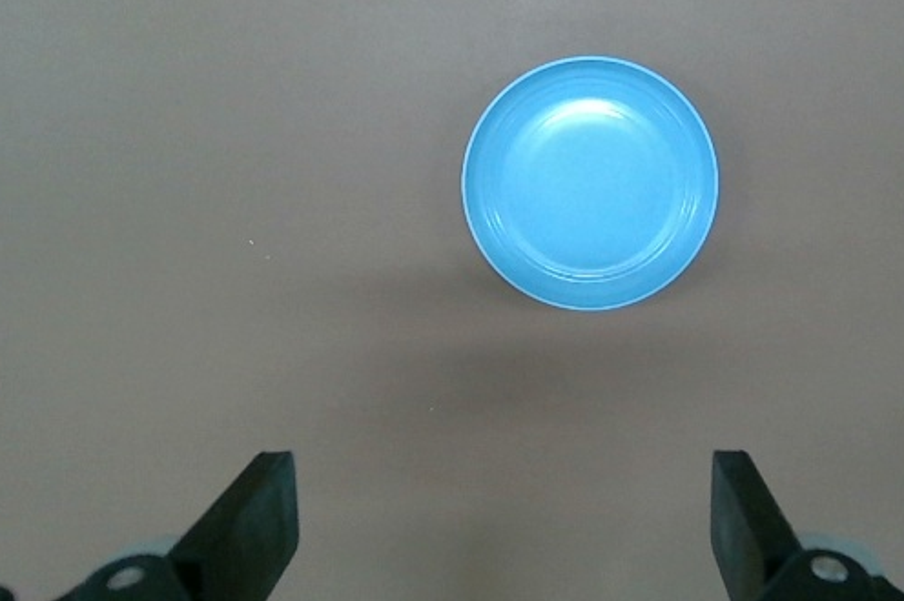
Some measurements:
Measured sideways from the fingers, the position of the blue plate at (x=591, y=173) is 4.2 cm right.
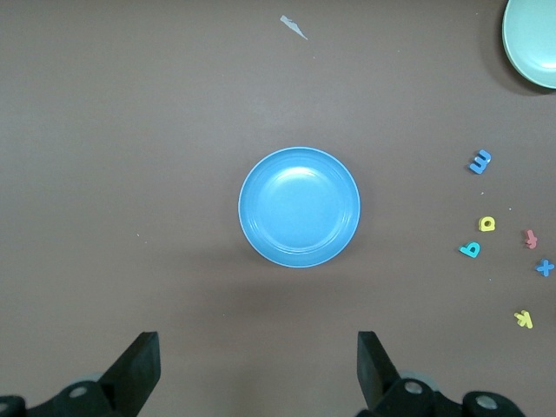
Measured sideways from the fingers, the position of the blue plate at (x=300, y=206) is 4.2 cm right.
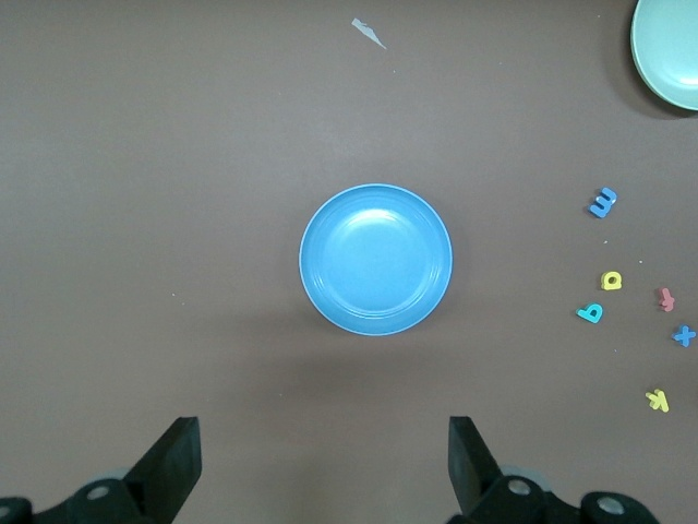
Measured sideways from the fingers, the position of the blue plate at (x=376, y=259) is 4.2 cm right.
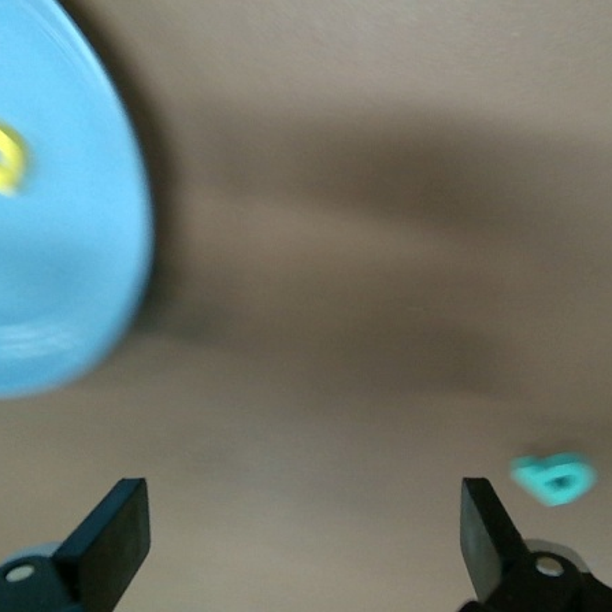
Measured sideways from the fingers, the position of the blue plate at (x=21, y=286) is 13.3 cm left.
